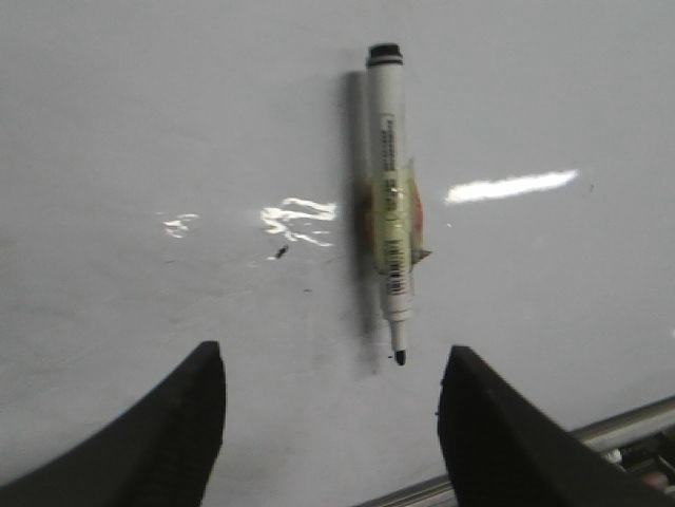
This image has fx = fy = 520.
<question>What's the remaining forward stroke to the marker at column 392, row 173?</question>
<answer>4.6 in.</answer>
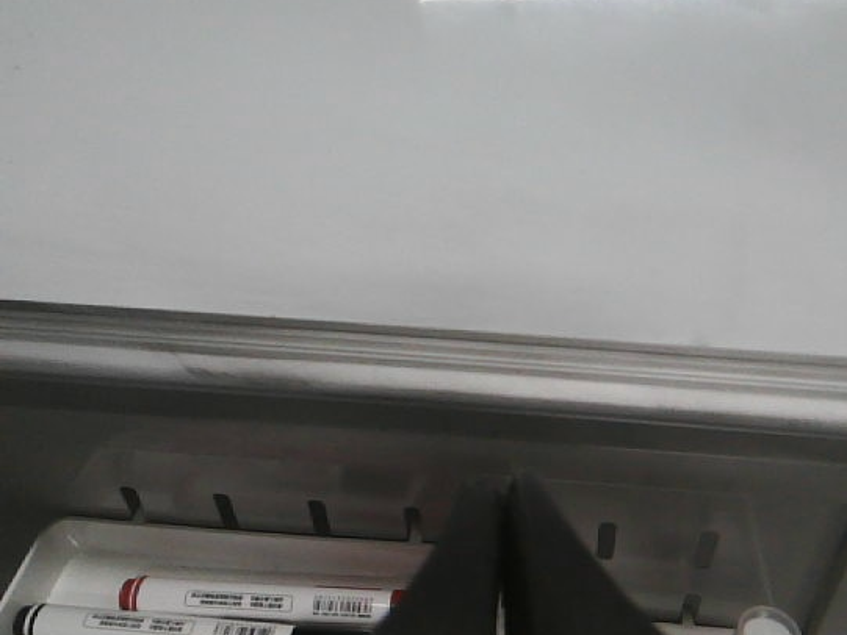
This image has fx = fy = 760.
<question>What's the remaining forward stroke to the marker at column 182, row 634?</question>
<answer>5.7 in.</answer>
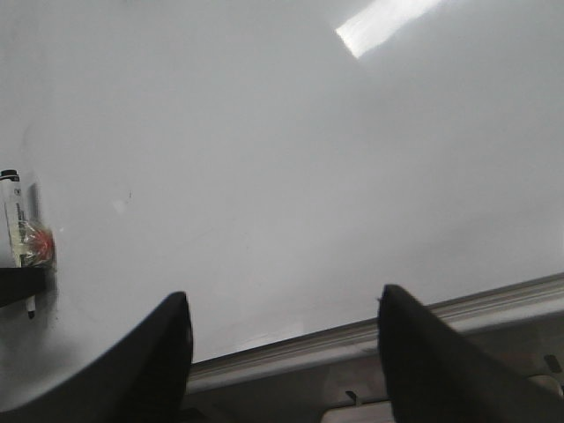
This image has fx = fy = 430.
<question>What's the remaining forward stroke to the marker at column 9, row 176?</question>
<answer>11.7 in.</answer>
